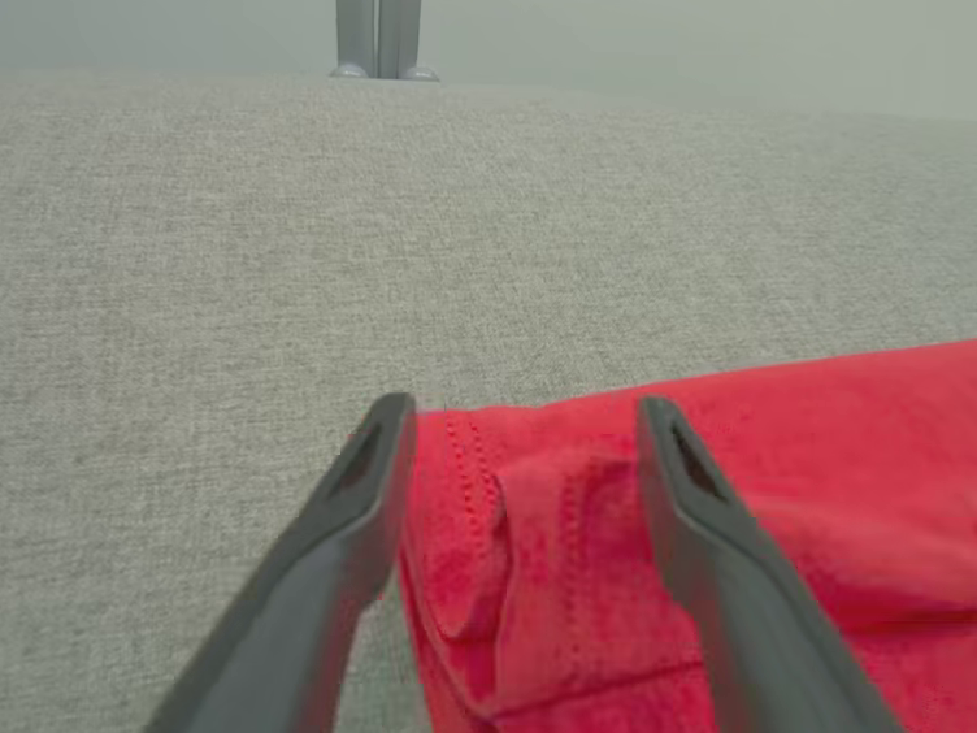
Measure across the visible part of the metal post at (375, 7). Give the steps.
True span ≈ 7.4 cm
Endpoints: (335, 7), (421, 7)
Span in pixels = 421 − 335 = 86 px
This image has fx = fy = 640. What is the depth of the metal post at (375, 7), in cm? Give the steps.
Depth = focal length × true span ÷ span in pixels = 640 × 7.4 ÷ 86 = 55.1 cm
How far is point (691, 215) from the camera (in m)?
0.240
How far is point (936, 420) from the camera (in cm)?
17.4
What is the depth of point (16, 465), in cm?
13.0
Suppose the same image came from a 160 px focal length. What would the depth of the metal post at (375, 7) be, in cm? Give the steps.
Depth = focal length × true span ÷ span in pixels = 160 × 7.4 ÷ 86 = 13.8 cm
